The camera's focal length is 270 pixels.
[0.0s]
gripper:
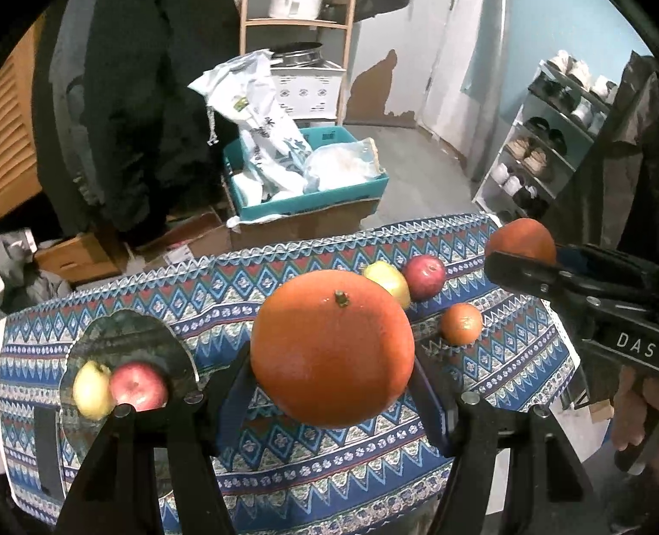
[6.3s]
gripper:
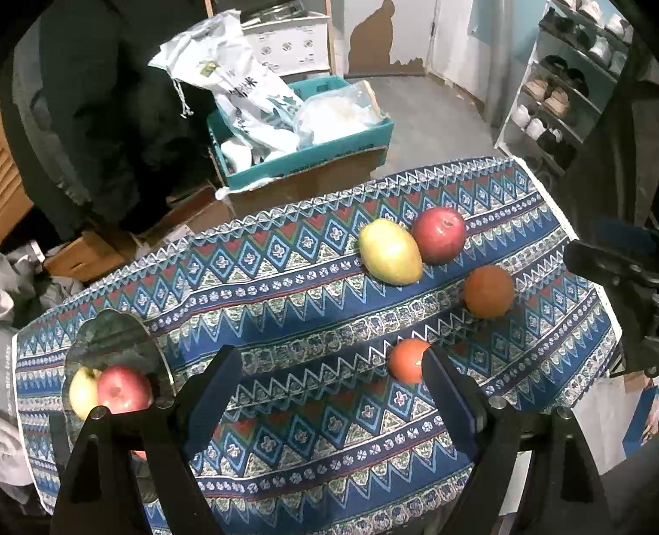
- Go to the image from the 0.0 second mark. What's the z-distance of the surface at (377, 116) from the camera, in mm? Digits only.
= 1598
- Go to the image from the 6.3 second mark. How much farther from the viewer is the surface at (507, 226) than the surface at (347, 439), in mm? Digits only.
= 122
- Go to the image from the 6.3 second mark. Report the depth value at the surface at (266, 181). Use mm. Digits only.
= 443
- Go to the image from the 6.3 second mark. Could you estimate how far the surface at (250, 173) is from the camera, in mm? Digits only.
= 422
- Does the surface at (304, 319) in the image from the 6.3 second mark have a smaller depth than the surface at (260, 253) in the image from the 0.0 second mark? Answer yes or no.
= yes
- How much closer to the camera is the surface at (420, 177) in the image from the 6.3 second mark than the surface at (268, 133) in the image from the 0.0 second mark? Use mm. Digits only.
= 111
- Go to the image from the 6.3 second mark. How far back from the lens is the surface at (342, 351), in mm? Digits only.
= 269
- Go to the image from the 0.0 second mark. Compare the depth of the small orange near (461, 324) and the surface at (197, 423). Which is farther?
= small orange near (461, 324)
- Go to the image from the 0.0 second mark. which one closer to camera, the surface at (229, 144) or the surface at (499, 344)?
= surface at (499, 344)
